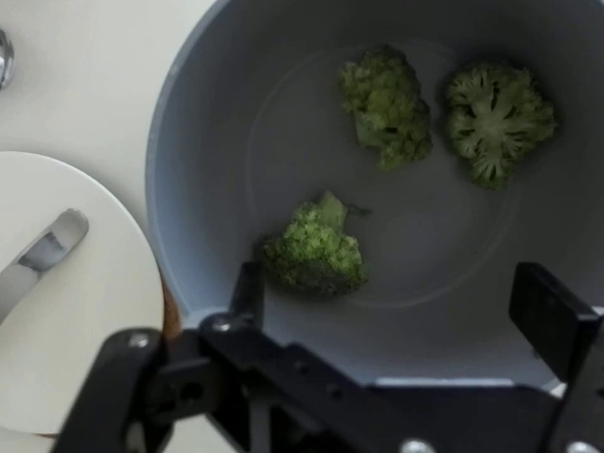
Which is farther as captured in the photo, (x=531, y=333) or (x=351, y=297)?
(x=351, y=297)

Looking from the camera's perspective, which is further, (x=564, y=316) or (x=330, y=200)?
(x=330, y=200)

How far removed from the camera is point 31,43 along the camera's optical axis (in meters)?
0.298

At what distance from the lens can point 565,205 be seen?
0.240 metres

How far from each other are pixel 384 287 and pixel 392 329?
0.096ft

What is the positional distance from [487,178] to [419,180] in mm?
39

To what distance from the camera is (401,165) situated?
10.93 inches

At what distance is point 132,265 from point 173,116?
153mm

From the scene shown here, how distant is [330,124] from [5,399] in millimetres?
302

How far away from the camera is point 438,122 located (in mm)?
270

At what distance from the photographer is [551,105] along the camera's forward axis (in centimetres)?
23.8

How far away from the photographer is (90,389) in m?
0.091

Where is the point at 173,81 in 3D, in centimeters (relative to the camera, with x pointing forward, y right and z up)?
(17.0, -4.7, 5.3)

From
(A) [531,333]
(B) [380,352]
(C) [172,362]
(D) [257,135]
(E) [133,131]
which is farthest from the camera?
(E) [133,131]

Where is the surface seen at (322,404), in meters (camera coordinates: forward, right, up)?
(0.082, 0.004, -0.032)

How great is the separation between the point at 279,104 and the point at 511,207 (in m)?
0.151

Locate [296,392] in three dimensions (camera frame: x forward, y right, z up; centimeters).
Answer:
(8.4, -0.1, -3.0)

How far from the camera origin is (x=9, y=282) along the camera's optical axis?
296mm

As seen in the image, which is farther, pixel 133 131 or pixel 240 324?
pixel 133 131

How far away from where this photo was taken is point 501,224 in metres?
0.278

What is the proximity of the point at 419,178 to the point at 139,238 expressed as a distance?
0.181 m

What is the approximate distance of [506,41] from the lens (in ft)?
0.755

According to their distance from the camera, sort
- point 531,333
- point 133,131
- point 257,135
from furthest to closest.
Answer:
point 133,131 > point 257,135 > point 531,333
